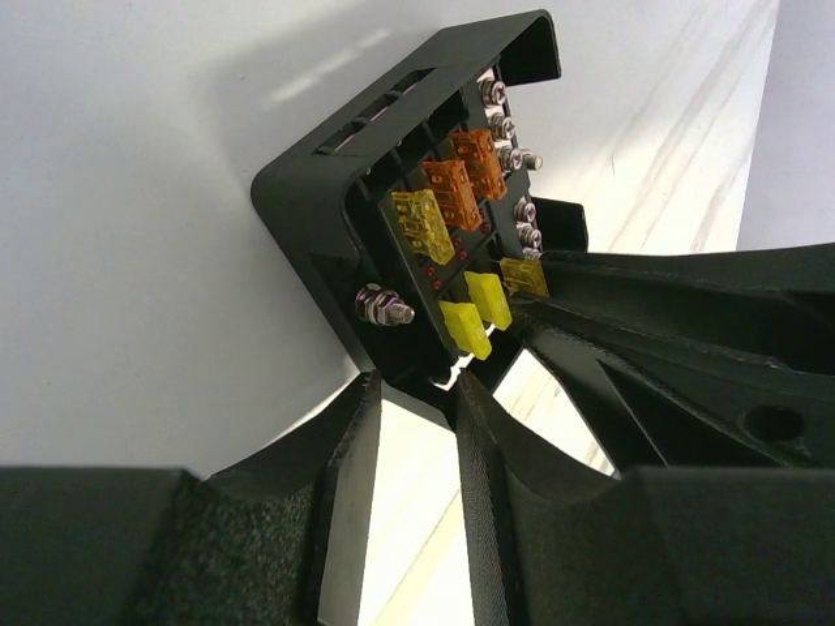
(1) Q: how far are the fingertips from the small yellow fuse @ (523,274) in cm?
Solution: ~4.9 cm.
